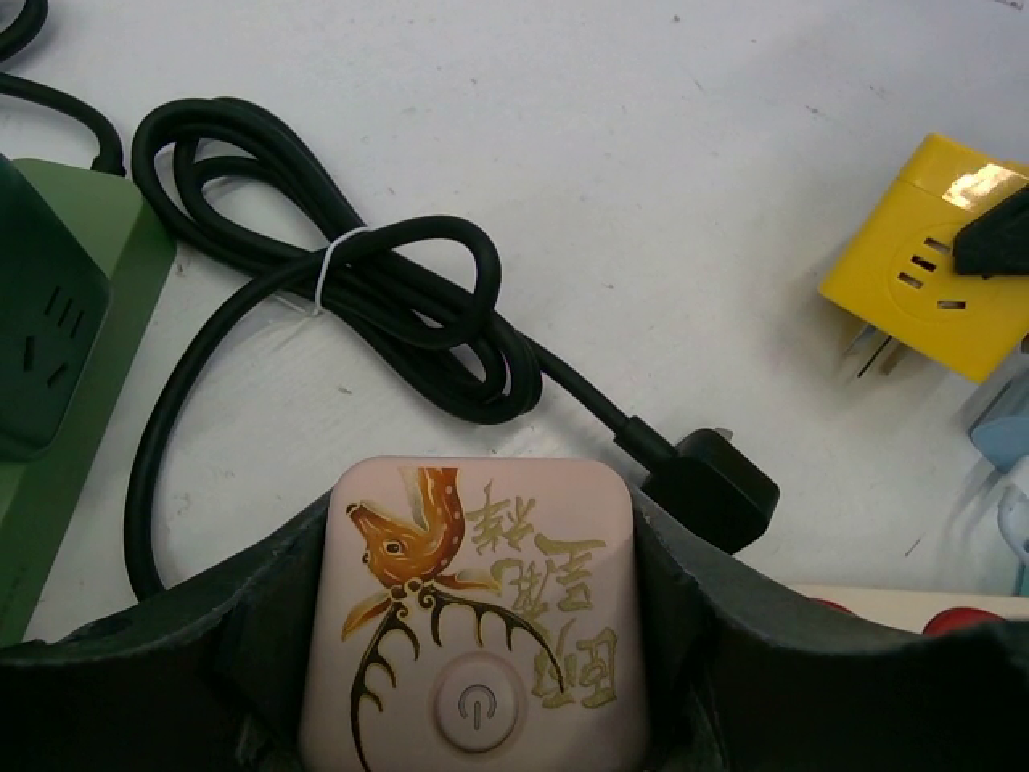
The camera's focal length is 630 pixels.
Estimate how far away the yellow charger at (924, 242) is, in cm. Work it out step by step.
True size ≈ 7.1 cm
Opposite edges: (924, 142), (924, 354)
Size in pixels = 354 − 142 = 212 px
Depth = focal length × true size / size in pixels = 630 × 7.1 / 212 = 21.1 cm
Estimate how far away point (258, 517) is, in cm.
19.3
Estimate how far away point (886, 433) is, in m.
0.24
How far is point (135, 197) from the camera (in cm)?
19.4
